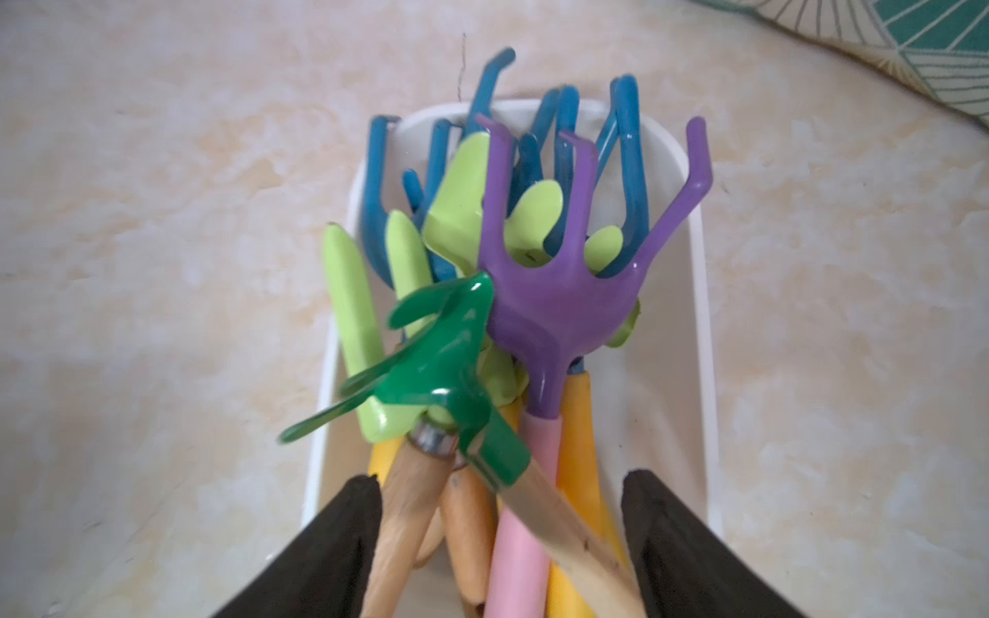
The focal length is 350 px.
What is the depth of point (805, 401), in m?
0.20
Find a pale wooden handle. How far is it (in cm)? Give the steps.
Pixel: (599, 576)
Edges: (558, 564), (594, 534)
Apparent size = sqrt((594 - 558)^2 + (564 - 534)^2) = 47 px
Physical size ≈ 1.6 cm
Distance = focal length * physical size / apparent size = 350 * 1.6 / 47 = 11.9 cm
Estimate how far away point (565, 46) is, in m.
0.26
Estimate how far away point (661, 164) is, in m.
0.17
